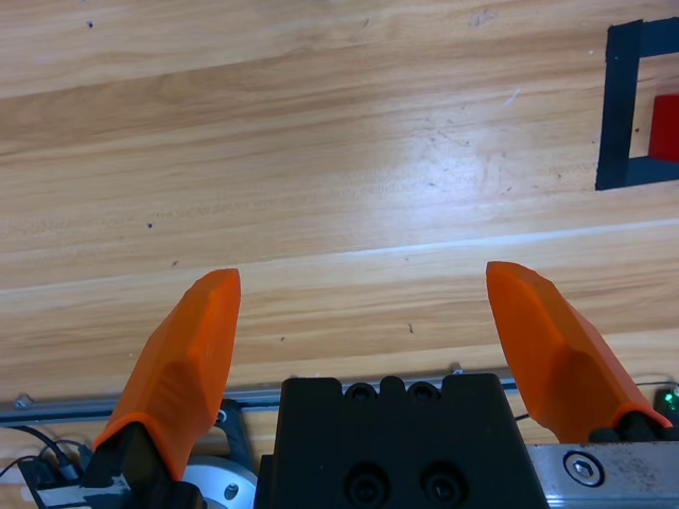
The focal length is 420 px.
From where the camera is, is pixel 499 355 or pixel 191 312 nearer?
pixel 191 312

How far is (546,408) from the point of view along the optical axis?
10.3 cm

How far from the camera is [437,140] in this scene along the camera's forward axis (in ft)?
0.931

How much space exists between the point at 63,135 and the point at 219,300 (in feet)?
0.861

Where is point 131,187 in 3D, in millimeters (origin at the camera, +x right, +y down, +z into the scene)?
(-153, -52, 305)

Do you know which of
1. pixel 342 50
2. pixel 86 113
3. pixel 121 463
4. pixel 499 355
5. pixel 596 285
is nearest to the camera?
pixel 121 463

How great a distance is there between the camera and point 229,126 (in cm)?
28.7

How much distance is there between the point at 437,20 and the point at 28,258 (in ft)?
1.151

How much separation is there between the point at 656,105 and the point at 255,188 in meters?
0.273

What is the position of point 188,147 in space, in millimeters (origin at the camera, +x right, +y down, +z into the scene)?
(-106, -78, 293)

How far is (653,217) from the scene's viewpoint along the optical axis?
0.968 ft

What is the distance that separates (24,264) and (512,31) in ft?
1.302

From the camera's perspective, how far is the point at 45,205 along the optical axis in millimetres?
313

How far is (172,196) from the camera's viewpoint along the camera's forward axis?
30.6 centimetres

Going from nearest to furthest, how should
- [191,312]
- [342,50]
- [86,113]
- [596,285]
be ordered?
[191,312] < [342,50] < [86,113] < [596,285]

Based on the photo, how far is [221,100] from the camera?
28.1cm

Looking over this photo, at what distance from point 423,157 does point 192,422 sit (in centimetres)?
23.8

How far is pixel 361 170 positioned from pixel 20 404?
1.241 feet

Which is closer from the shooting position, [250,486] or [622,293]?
[622,293]

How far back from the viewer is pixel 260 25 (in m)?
0.264

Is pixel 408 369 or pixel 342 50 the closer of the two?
pixel 342 50

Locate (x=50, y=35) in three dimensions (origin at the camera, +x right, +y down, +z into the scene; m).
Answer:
(-0.189, -0.146, 0.272)

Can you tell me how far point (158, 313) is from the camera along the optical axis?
0.342 meters
